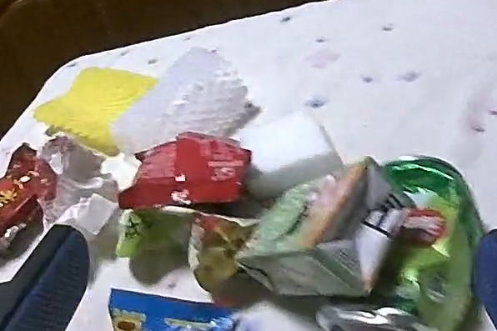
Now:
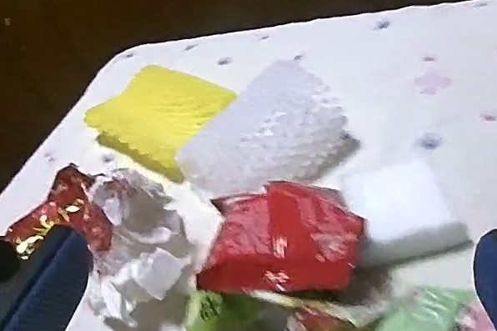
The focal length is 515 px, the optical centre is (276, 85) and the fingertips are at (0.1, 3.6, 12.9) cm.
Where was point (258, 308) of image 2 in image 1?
[172, 228]
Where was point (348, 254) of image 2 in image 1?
[237, 175]
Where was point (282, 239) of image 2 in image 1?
[184, 167]
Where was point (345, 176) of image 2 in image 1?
[244, 131]
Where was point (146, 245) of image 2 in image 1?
[84, 191]
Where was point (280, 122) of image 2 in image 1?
[192, 94]
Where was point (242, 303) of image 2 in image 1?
[158, 224]
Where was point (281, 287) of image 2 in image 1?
[184, 201]
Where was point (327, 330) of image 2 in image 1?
[219, 229]
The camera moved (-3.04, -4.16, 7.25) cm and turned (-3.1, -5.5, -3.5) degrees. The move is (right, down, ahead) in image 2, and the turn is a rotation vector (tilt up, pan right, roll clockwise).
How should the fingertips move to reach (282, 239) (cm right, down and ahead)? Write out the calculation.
Match in image 1: (184, 167)
Lens distortion: small
Without the rotation = (184, 167) rotated by (3.1, 5.5, 3.5) degrees = (231, 134)
Disparity in y = 134 − 239 = -105 px
Pixels from centre = 134 − 85 = 49 px
Depth = (focal length × move down − pixels from centre × move ahead) / disparity = (515 × (-4.16) − 49 × 7.25) / (-105) = (-2142.4 − 355.25) / (-105) = -2497.65 / (-105) = 23.8 cm
Right of the camera ≈ 0.3 cm
Down from the camera ≈ 7.3 cm
From the fingertips = (right, down, depth) − fingertips = (0.3, 7.3, 23.8) − (0.1, 3.6, 12.9) = (0.2, 3.7, 10.9) cm
Between the fingers? no
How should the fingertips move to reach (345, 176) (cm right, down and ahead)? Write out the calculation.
Match in image 1: (244, 131)
Lens distortion: small
Without the rotation = (244, 131) rotated by (3.1, 5.5, 3.5) degrees = (292, 102)
Disparity in y = 102 − 176 = -74 px
Pixels from centre = 102 − 85 = 17 px
Depth = (focal length × move down − pixels from centre × move ahead) / disparity = (515 × (-4.16) − 17 × 7.25) / (-74) = (-2142.4 − 123.25) / (-74) = -2265.65 / (-74) = 30.6 cm
Right of the camera = (x − centre x) × depth / focal length = (345 − 276) × 30.6 / 515 = 4.1 cm
Down from the camera = (y − centre y) × depth / focal length = (176 − 85) × 30.6 / 515 = 5.4 cm
From the fingertips = (right, down, depth) − fingertips = (4.1, 5.4, 30.6) − (0.1, 3.6, 12.9) = (4.0, 1.8, 17.7) cm
Between the fingers? no
